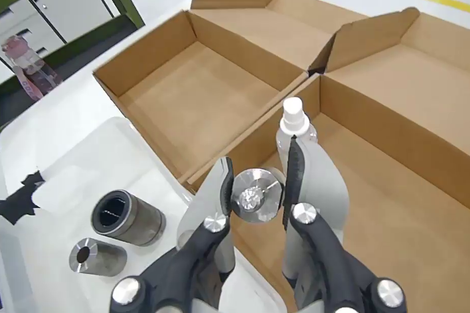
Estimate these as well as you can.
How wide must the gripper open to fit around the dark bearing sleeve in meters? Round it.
approx. 0.05 m
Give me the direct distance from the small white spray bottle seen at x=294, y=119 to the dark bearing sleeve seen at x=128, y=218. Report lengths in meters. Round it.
approx. 0.20 m
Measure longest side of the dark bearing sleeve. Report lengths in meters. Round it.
approx. 0.08 m
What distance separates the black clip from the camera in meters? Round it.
approx. 0.27 m
